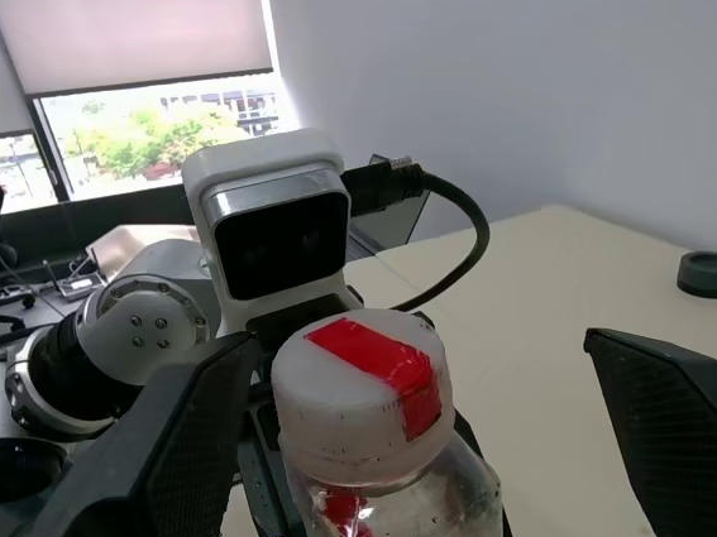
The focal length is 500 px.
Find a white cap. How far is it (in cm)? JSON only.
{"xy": [361, 378], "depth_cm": 9.5}
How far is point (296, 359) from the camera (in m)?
0.104
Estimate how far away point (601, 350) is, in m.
0.099
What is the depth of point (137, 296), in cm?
23.5
